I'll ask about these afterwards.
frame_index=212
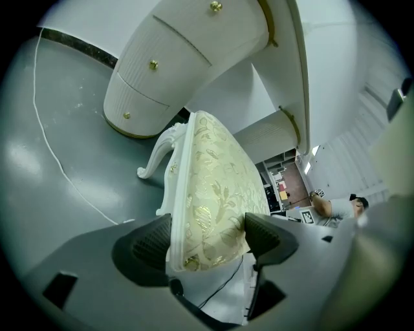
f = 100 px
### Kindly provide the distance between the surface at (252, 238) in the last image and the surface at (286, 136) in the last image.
About 26.5 inches

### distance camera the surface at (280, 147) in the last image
About 22.2 inches

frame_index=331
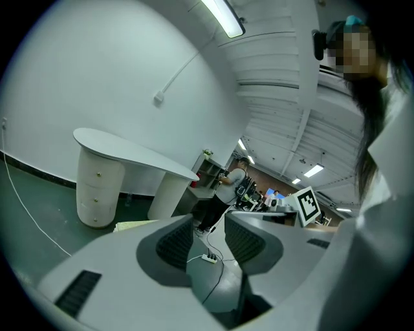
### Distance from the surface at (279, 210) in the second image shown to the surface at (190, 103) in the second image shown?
About 49.5 inches

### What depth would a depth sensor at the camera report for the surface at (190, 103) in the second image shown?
About 41.1 inches

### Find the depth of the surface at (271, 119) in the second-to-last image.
About 20.8 inches

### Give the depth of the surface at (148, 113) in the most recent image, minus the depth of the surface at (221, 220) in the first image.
28.8 inches

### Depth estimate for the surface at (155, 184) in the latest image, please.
About 47.6 inches

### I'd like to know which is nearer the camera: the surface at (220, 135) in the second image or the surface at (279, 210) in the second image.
The surface at (279, 210) in the second image

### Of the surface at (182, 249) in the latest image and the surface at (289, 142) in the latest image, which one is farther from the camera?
The surface at (289, 142) in the latest image

